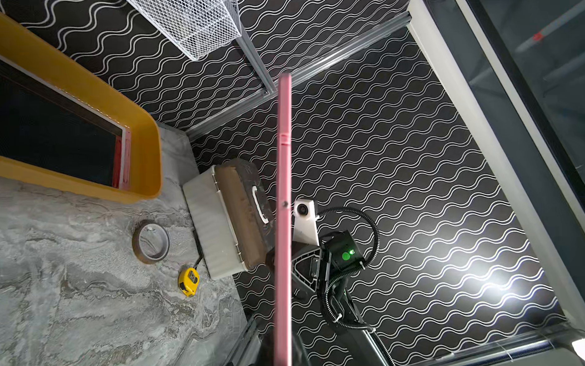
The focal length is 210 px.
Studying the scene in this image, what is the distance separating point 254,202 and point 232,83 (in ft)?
1.32

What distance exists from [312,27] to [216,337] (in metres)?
0.90

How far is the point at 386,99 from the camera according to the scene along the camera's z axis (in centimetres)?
73.6

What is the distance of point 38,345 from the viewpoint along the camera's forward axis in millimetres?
281

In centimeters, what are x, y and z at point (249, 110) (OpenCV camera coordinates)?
(-16.9, -27.1, 81.2)

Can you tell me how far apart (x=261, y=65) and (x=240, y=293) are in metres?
0.74

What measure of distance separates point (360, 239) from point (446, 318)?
0.32 meters

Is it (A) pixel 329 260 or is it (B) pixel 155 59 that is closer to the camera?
(A) pixel 329 260

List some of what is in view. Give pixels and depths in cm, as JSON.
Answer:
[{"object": "tape roll", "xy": [150, 244], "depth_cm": 47.6}, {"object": "box", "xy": [146, 158], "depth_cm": 50.9}]

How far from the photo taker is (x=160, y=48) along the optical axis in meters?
0.50

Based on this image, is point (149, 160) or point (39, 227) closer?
point (39, 227)

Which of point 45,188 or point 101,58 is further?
point 101,58

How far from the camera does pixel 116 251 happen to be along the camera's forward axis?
405 mm

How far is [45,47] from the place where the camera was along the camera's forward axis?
33.2 cm

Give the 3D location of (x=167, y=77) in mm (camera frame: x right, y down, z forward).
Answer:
(-366, -287, 586)

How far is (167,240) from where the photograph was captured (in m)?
0.51

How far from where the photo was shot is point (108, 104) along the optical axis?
1.487 feet

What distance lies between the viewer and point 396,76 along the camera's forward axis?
733 mm
